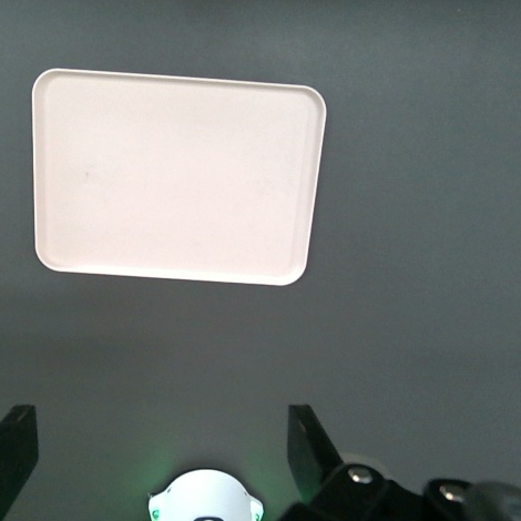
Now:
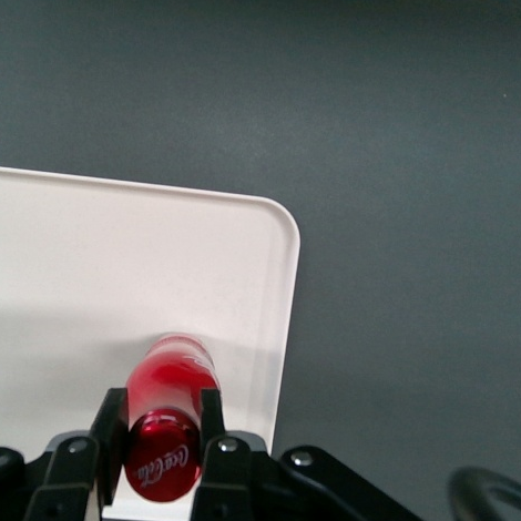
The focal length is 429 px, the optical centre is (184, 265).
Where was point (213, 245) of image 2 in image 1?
[273, 118]
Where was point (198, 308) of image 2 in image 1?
[265, 157]
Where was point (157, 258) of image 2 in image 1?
[240, 127]
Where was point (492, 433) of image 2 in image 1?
[444, 231]
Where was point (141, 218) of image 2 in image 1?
[230, 103]
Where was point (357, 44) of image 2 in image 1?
out of view
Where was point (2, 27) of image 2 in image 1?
out of view
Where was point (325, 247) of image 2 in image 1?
[341, 116]
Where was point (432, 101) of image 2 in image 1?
[412, 16]
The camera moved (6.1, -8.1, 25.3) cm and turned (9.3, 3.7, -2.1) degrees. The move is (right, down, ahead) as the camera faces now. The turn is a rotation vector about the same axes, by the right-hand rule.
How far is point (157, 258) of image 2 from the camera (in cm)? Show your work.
Match in image 1: (240, 127)
Lens distortion: small
With the camera's turn undone = (240, 127) rotated by (-9.3, -3.7, 2.1) degrees = (214, 203)
Shift in x = 214 - 157 = 57 px
Pixels from centre = 214 - 184 = 30 px
Depth = (focal length * move right - pixels from centre * move ahead) / shift = (429 * 6.1 - 30 * 25.3) / 57 = (2616.9 - 759) / 57 = 1857.9 / 57 = 32.6 cm
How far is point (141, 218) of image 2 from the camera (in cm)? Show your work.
Match in image 1: (230, 103)
Lens distortion: small
With the camera's turn undone = (230, 103) rotated by (-9.3, -3.7, 2.1) degrees = (205, 180)
Shift in x = 205 - 141 = 64 px
Pixels from centre = 205 - 184 = 21 px
Depth = (focal length * move right - pixels from centre * move ahead) / shift = (429 * 6.1 - 21 * 25.3) / 64 = (2616.9 - 531.3) / 64 = 2085.6 / 64 = 32.6 cm
